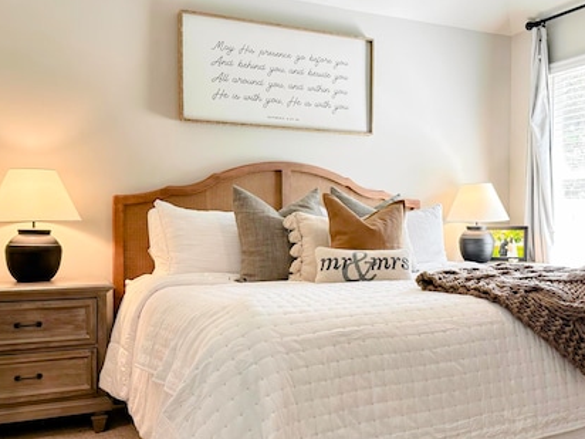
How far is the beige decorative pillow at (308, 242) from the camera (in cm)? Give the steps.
Edges: (305, 213), (311, 282)
True size ~ 32.5 cm
Apparent size = sqrt((311 - 305)**2 + (282 - 213)**2) = 69 px
Focal length ~ 640 px
Distance = focal length * true size / apparent size = 640 * 32.5 / 69 = 301.4 cm
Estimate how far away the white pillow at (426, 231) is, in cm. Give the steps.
Edges: (424, 207), (430, 265)
True size ~ 34.1 cm
Apparent size = sqrt((430 - 424)**2 + (265 - 207)**2) = 58 px
Distance = focal length * true size / apparent size = 640 * 34.1 / 58 = 376.3 cm
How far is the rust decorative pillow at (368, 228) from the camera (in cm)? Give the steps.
Edges: (325, 209), (405, 213)
True size ~ 36.2 cm
Apparent size = sqrt((405 - 325)**2 + (213 - 209)**2) = 80 px
Distance = focal length * true size / apparent size = 640 * 36.2 / 80 = 289.6 cm
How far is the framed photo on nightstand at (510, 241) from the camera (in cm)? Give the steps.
Edges: (487, 229), (528, 229)
True size ~ 27.5 cm
Apparent size = 528 - 487 = 41 px
Distance = focal length * true size / apparent size = 640 * 27.5 / 41 = 429.3 cm
